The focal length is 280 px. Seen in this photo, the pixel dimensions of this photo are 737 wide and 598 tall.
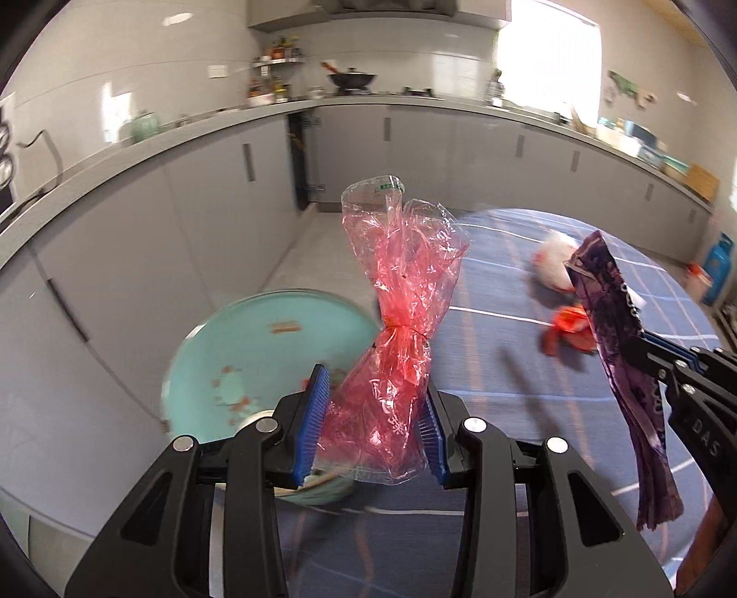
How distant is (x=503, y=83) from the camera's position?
1.488 meters

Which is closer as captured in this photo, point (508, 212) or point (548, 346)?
point (548, 346)

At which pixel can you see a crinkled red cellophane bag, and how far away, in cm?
(399, 331), 10.7 cm

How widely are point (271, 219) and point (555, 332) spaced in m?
1.177

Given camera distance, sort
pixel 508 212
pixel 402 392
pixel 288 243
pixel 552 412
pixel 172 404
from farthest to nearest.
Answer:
pixel 288 243 → pixel 508 212 → pixel 172 404 → pixel 552 412 → pixel 402 392

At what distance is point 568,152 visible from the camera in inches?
50.90

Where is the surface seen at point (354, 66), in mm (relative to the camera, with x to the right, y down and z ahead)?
(-103, -1753, 1574)

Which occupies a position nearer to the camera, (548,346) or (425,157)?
(548,346)

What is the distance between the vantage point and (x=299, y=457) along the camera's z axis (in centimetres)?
6.5

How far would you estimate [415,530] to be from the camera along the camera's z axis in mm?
150

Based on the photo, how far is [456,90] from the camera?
1.614 metres

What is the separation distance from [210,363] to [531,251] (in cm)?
44.7

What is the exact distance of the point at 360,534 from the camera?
0.158 metres

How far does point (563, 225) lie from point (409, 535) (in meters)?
0.538

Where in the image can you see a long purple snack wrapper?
(617, 341)

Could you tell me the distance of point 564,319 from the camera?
0.215 metres

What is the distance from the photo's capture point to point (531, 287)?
0.969ft

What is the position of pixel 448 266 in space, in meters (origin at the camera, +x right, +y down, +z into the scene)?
(0.033, -0.015, 0.114)

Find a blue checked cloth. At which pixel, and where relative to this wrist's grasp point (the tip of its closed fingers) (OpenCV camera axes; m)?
(498, 368), offset (0.104, 0.018, 0.077)

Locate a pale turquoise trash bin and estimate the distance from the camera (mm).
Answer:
[258, 341], 336 mm

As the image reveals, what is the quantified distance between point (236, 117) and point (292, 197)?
653 mm
